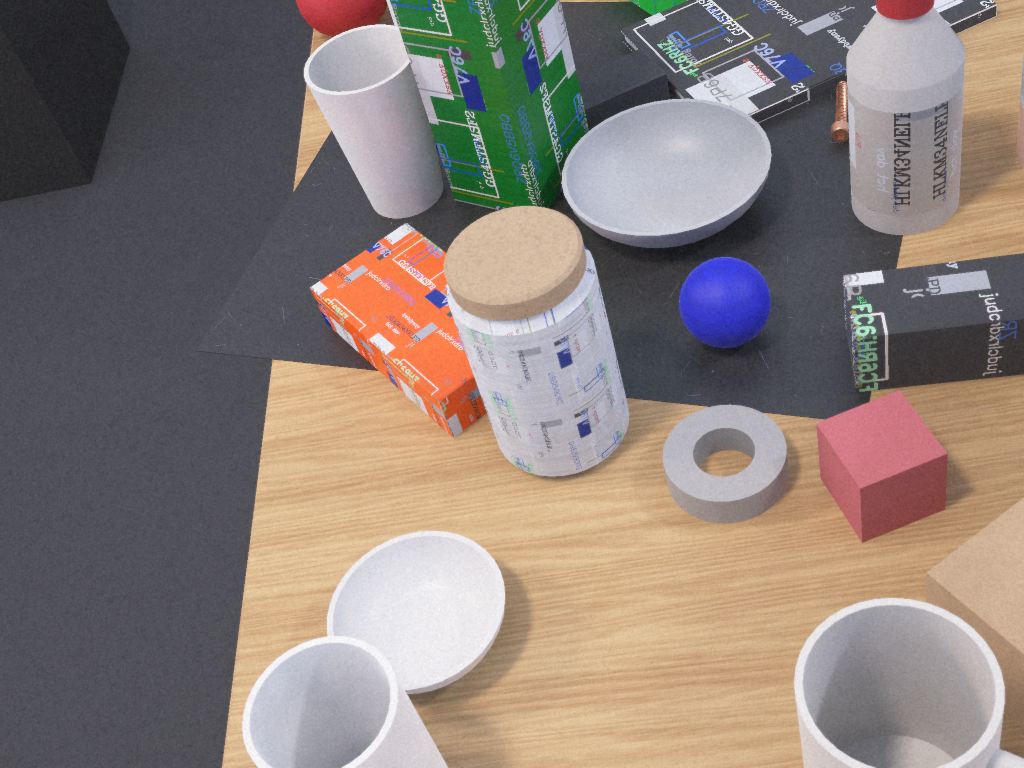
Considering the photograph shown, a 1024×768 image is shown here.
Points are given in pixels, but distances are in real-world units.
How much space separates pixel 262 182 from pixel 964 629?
2146 millimetres

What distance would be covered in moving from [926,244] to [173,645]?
133.2cm

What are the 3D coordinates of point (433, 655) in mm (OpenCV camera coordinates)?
(-39, 135, 655)

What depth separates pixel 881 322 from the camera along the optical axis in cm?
68.2

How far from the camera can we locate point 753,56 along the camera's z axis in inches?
35.92

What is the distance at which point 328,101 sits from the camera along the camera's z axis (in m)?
0.82

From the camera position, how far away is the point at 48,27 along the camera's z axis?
2.53 m

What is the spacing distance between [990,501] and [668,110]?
1.134 feet

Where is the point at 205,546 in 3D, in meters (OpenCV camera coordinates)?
(-0.446, 0.236, 1.917)

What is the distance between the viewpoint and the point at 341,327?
812 mm

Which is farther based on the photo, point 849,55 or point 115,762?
point 115,762

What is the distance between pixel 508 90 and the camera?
789 mm

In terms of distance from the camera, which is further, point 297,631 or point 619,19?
point 619,19

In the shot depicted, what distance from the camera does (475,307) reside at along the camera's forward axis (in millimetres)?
627

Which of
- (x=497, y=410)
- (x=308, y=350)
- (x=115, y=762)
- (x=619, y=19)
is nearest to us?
(x=497, y=410)

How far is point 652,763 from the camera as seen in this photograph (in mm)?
597

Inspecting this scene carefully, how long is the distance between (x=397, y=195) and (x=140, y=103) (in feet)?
6.77
